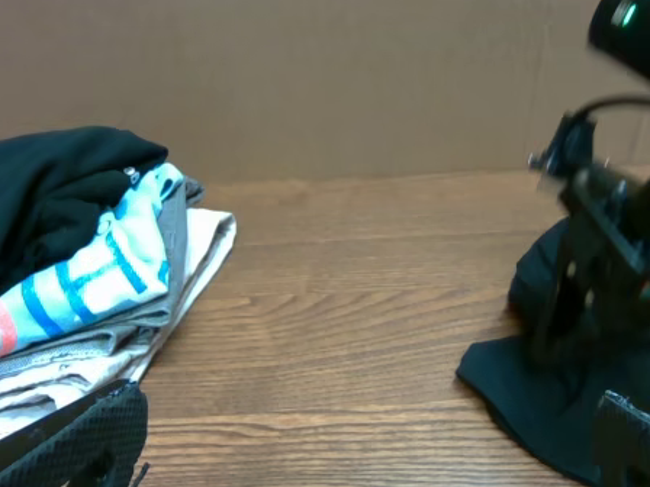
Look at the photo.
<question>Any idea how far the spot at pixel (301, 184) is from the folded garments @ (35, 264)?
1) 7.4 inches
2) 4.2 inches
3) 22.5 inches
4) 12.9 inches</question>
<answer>4) 12.9 inches</answer>
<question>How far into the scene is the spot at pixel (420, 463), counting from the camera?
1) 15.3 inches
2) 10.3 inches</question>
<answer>2) 10.3 inches</answer>
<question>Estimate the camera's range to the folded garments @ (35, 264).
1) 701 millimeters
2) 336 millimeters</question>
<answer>2) 336 millimeters</answer>
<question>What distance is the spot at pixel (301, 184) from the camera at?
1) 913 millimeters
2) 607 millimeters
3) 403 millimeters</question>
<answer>2) 607 millimeters</answer>
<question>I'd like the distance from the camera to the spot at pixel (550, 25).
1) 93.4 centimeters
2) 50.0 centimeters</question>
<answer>2) 50.0 centimeters</answer>
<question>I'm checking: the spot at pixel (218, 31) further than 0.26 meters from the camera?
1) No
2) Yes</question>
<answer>2) Yes</answer>
